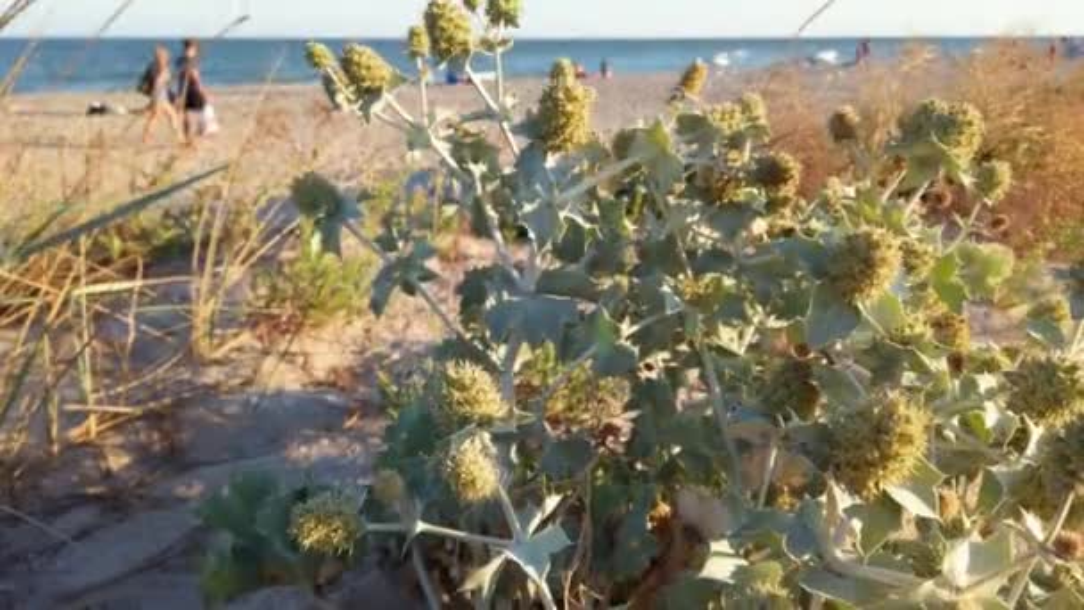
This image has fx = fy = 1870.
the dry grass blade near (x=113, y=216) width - 5 mm.
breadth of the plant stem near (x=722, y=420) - 6 mm.
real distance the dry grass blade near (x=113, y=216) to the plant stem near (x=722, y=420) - 286 mm.
